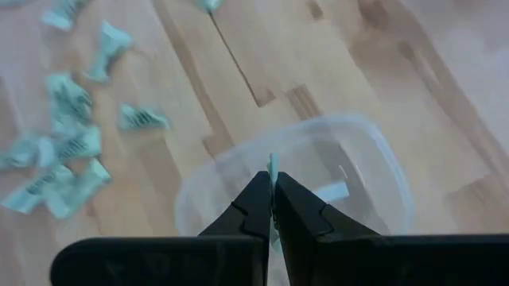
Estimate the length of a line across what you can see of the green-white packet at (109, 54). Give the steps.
Physical size ≈ 5.3 cm
Edges: (100, 82), (118, 29)
Size in the image = √((118 - 100)² + (82 - 29)²) = 56 px
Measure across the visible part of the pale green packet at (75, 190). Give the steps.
Physical size ≈ 6.1 cm
Edges: (49, 208), (106, 170)
Size in the image = √((106 - 49)² + (208 - 170)²) = 69 px
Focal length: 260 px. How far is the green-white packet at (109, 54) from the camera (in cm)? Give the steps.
Distance = focal length × physical size / size in the image = 260 × 5.3 / 56 = 24.6 cm
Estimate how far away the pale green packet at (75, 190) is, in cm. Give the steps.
Distance = focal length × physical size / size in the image = 260 × 6.1 / 69 = 23.0 cm
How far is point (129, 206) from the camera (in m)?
0.228
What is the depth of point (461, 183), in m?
0.189
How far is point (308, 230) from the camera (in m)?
0.064
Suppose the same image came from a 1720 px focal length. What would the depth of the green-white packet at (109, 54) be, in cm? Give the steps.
Distance = focal length × physical size / size in the image = 1720 × 5.3 / 56 = 162.8 cm
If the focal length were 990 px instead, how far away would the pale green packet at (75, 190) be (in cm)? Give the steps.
Distance = focal length × physical size / size in the image = 990 × 6.1 / 69 = 87.5 cm
